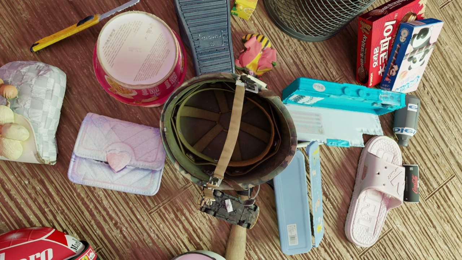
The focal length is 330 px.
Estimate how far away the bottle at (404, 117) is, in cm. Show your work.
Edges: (409, 94), (402, 146)
Actual size ≈ 11.4 cm
Size in the image = √((409 − 402)² + (146 − 94)²) = 52 px
Depth = focal length × actual size / size in the image = 330 × 11.4 / 52 = 72.3 cm
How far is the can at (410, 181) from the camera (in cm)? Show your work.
Edges: (410, 164), (411, 202)
Actual size ≈ 8.2 cm
Size in the image = √((411 − 410)² + (202 − 164)²) = 38 px
Depth = focal length × actual size / size in the image = 330 × 8.2 / 38 = 71.2 cm
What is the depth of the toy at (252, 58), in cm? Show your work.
Edges: (257, 33), (257, 77)
Actual size ≈ 8.8 cm
Size in the image = 77 − 33 = 44 px
Depth = focal length × actual size / size in the image = 330 × 8.8 / 44 = 66.0 cm
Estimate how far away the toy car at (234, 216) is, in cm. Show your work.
Edges: (199, 196), (257, 219)
Actual size ≈ 11.4 cm
Size in the image = √((257 − 199)² + (219 − 196)²) = 62 px
Depth = focal length × actual size / size in the image = 330 × 11.4 / 62 = 60.7 cm
